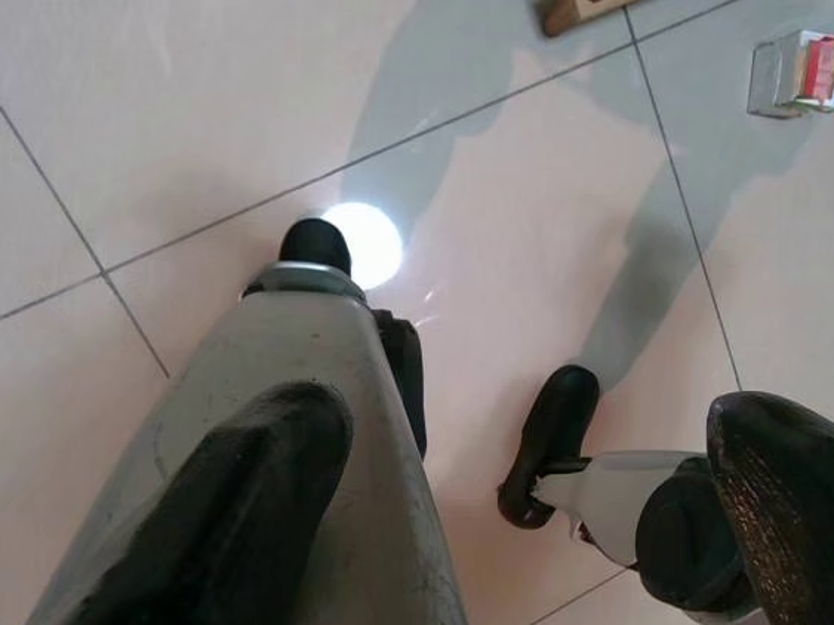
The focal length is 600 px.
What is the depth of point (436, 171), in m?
0.602
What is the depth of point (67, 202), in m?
0.534
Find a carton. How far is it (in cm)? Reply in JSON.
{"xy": [808, 71], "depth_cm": 63.1}
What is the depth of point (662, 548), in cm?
36.8
